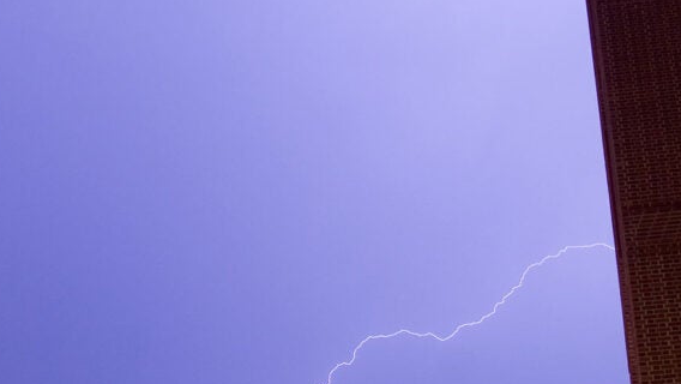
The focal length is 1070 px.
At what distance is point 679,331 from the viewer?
1115 centimetres

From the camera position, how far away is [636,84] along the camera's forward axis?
13.0 meters

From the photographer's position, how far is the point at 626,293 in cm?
1178

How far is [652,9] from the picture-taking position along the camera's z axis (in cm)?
1369

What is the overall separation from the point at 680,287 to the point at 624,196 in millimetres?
1305

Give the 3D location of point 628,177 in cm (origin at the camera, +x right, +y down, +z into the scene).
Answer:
(338, -17, 1230)

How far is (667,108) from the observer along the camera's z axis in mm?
12714

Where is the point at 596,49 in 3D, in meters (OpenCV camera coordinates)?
(3.45, -1.92, 14.14)

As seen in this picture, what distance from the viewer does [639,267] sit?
11627 millimetres

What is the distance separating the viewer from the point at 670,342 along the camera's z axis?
36.4 ft

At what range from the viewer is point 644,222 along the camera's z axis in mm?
11950

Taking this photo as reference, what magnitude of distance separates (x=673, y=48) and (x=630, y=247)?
3021mm

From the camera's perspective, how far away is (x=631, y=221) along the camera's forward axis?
12.0 m

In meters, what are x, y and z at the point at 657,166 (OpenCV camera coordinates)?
(3.73, -0.30, 12.32)
